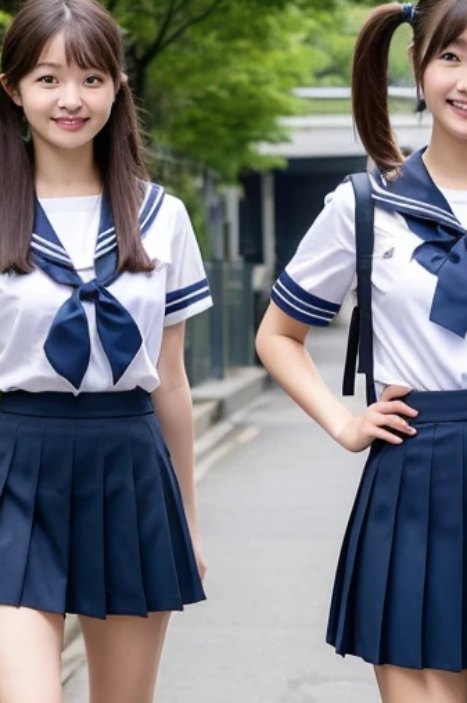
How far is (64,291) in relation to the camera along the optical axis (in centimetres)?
373

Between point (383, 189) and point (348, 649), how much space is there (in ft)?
2.79

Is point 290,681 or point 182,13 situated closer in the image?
point 290,681

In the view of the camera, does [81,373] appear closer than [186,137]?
Yes

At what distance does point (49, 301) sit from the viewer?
3.72 metres

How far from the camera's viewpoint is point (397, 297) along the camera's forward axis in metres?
3.45

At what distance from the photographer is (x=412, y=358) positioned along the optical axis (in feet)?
11.3

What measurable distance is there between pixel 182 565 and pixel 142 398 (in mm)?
354

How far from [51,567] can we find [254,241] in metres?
47.7

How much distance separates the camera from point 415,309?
135 inches

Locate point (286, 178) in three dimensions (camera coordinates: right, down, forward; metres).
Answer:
(1.50, -4.90, 54.84)

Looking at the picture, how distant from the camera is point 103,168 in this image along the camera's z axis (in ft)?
12.8

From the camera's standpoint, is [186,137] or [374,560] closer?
[374,560]

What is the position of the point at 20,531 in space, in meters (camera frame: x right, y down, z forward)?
(-0.41, 0.35, 3.70)

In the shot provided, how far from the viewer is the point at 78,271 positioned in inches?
148

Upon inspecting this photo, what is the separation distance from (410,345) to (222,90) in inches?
790

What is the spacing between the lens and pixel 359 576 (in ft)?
11.6

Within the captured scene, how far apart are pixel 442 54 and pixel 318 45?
38.3 m

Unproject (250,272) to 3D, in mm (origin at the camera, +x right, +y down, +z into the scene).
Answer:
(256, -1207, 29571)

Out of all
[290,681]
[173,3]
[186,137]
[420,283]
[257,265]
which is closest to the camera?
[420,283]

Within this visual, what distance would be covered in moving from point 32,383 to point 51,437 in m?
0.11

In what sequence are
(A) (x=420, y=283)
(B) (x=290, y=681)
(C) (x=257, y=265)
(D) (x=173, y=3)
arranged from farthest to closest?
(C) (x=257, y=265), (D) (x=173, y=3), (B) (x=290, y=681), (A) (x=420, y=283)

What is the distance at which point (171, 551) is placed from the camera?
3.82 m
